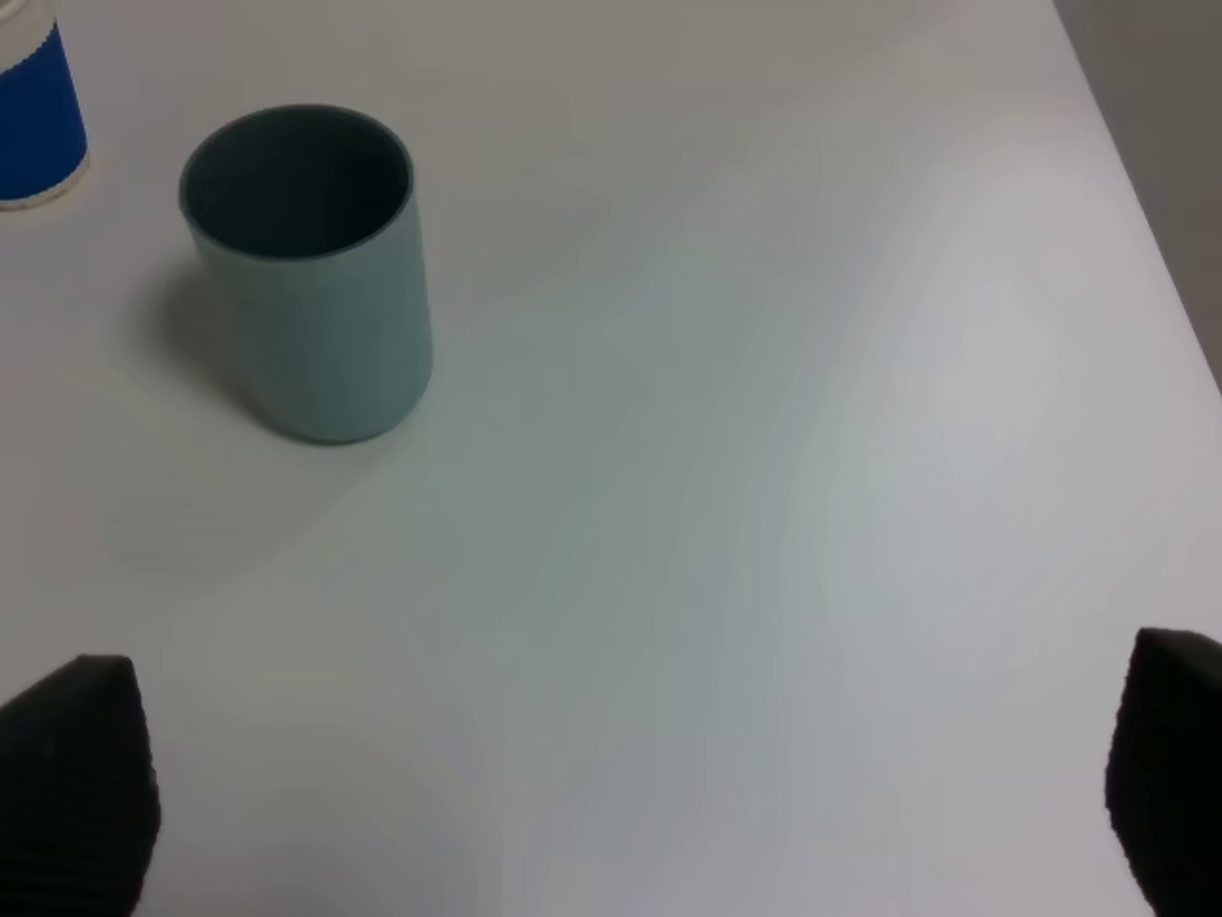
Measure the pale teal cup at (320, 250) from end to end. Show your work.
Real size: about 11.0 cm
Edges: (267, 110), (388, 428)
Size in the image = sqrt((388 - 267)^2 + (428 - 110)^2) = 340 px
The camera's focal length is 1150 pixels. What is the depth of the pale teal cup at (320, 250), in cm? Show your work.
Distance from the camera = focal length * real size / size in the image = 1150 * 11.0 / 340 = 37.2 cm
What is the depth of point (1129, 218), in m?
0.497
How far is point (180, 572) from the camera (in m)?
0.372
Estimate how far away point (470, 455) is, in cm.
40.5
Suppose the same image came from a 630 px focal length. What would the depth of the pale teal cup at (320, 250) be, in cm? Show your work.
Distance from the camera = focal length * real size / size in the image = 630 * 11.0 / 340 = 20.4 cm
